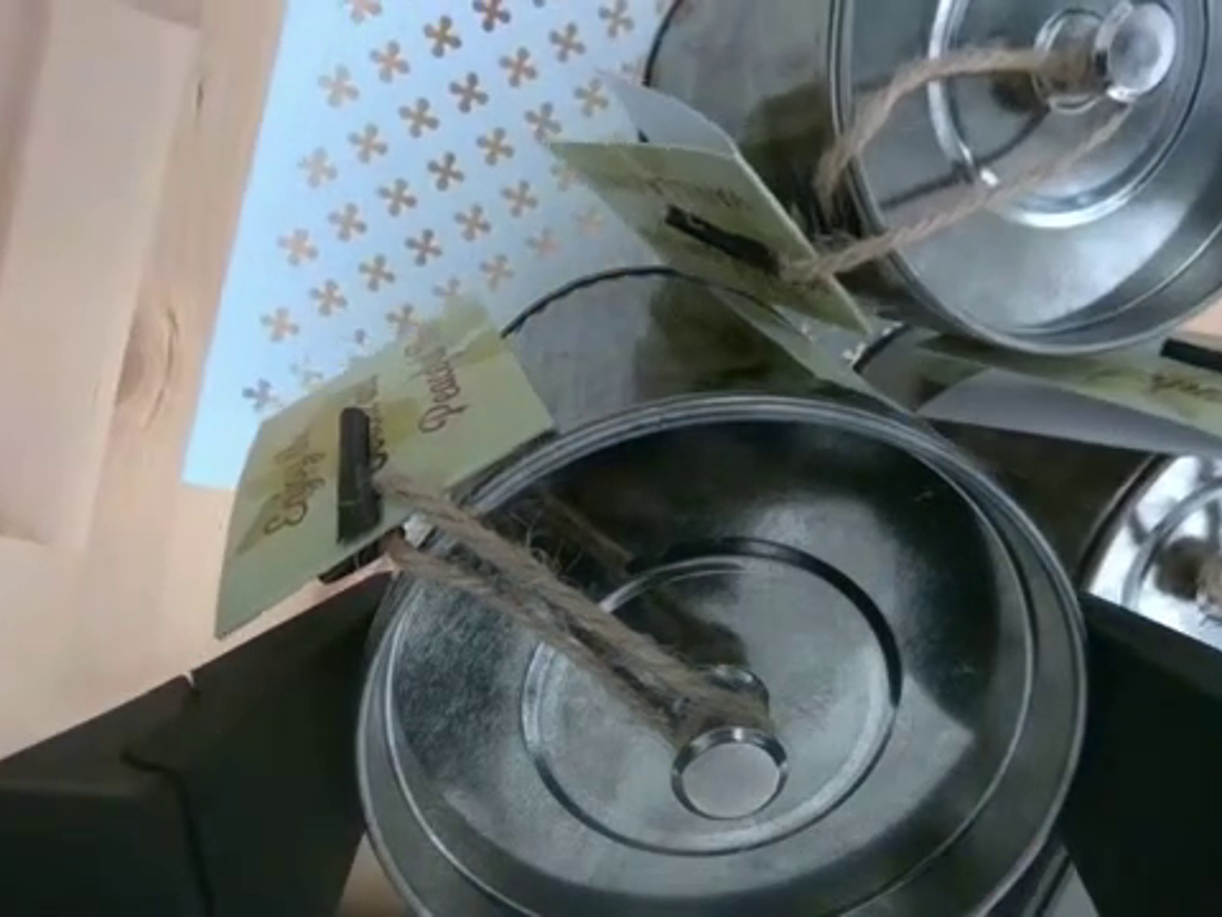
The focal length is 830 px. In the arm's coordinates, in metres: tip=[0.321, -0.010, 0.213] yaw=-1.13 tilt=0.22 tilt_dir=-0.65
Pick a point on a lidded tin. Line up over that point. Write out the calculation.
Lidded tin: at (706, 689)
Spot straight below the gripper: (704, 605)
Offset right in the image ≈ -0.008 m
Offset up in the image ≈ 0.003 m
Image right, in the arm's axes = (cos(yaw), sin(yaw)) = (cos(-1.13), sin(-1.13)) = (0.427, -0.904)
Image up, in the arm's axes = (-sin(yaw), cos(yaw)) = (0.904, 0.427)
Move = offset right · image right + offset up · image up = -0.008 · (0.427, -0.904) + 0.003 · (0.904, 0.427) = (-0.001, 0.009) m
Goal = tip + move = (0.321, -0.010) + (-0.001, 0.009) = (0.320, -0.001) m
Distance to move = √((-0.001)² + 0.009²) = 0.009 m
Lined up to begin with (within 0.02 m)? 0.009 < 0.02, so yes
